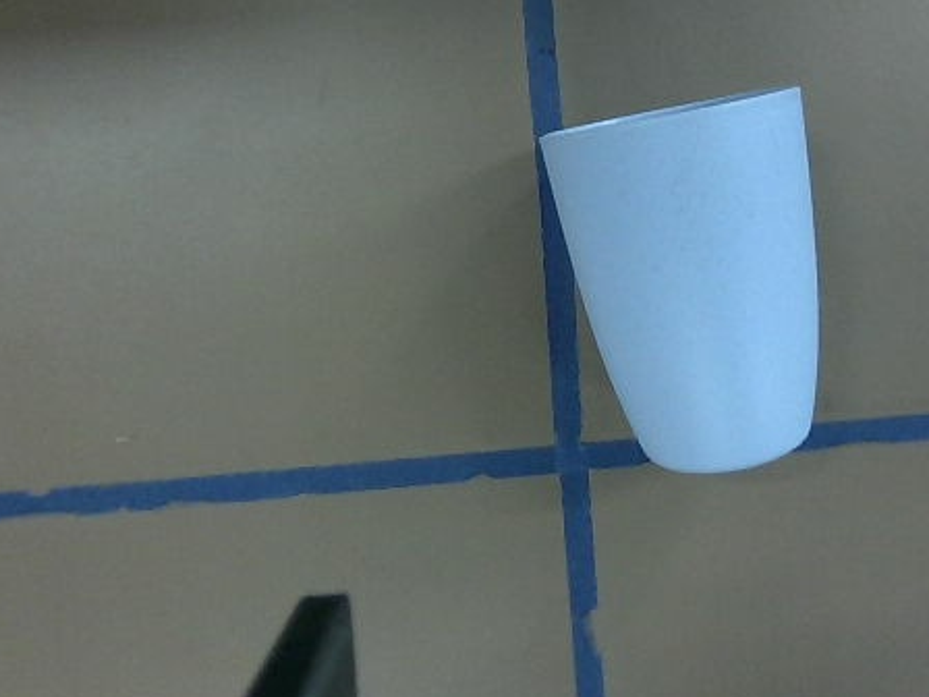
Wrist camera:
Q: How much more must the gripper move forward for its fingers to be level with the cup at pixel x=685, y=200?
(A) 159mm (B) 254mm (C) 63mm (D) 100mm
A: D
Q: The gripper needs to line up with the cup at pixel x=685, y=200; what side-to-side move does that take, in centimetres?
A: right: 1.8cm
